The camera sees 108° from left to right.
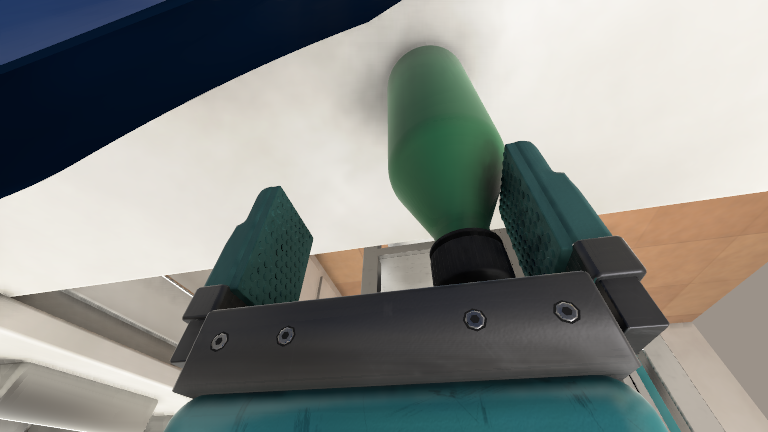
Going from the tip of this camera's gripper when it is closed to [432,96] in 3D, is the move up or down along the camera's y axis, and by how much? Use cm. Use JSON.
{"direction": "up", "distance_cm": 5.2}

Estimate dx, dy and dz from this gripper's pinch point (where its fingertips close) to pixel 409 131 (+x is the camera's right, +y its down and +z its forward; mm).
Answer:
(7, -31, 0)

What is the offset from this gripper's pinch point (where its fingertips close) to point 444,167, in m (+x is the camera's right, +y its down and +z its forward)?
(0.020, -0.012, -0.014)

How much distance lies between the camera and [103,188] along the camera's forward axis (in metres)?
0.301

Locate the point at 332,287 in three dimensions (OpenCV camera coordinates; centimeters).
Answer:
(-36.5, 50.7, 200.4)

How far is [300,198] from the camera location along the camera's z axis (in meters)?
0.310

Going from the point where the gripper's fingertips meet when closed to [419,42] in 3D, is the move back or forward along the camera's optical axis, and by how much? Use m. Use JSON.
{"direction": "forward", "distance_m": 0.071}

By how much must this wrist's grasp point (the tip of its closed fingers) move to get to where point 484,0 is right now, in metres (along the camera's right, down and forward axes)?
(0.061, -0.132, 0.053)

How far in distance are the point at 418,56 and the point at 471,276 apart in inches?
6.20

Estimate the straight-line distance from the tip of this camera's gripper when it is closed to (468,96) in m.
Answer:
0.066

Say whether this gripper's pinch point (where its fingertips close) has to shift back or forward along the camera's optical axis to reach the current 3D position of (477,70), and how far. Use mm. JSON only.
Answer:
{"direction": "forward", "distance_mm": 84}

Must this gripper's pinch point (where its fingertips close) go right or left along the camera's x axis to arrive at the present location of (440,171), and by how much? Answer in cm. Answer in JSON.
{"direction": "right", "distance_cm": 1.9}

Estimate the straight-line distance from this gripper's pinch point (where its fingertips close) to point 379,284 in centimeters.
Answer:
57.8

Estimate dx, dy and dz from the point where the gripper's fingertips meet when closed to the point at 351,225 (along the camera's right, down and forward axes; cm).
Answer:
(-4.4, 2.0, 21.0)

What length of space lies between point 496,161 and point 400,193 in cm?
4.5

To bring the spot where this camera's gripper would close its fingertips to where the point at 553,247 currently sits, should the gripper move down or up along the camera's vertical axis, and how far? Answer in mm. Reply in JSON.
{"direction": "down", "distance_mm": 17}

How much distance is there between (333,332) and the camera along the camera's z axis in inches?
2.53

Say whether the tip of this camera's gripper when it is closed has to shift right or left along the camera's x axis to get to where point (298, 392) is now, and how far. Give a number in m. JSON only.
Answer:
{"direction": "left", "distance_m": 0.023}

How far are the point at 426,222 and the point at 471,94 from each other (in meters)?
0.078

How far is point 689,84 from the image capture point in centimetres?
22.1
